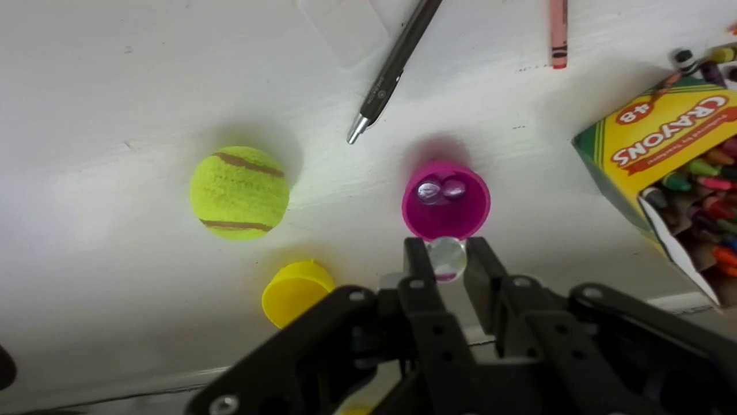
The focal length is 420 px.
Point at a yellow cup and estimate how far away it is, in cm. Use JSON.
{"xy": [295, 294], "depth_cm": 35.0}
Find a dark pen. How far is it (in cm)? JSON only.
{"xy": [393, 71], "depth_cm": 26.6}
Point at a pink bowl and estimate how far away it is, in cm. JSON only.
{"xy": [443, 218], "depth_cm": 30.7}
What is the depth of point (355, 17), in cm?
25.9
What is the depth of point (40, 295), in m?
0.375
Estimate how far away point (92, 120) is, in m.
0.295
